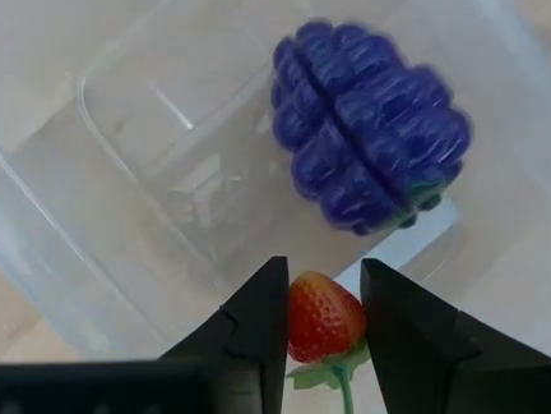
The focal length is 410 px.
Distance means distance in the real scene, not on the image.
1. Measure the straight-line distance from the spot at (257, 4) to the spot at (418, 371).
Approx. 12.1cm.
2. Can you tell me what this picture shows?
A black gripper holds a red strawberry with a green stem over a clear plastic container that has a bumpy blue-purple toy berry in it.
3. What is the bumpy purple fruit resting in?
A clear plastic container
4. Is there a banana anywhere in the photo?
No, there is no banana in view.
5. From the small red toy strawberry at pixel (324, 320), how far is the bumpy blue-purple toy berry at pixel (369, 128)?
Approx. 4.6cm.
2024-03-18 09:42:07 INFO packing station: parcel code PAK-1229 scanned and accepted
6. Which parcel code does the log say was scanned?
PAK-1229
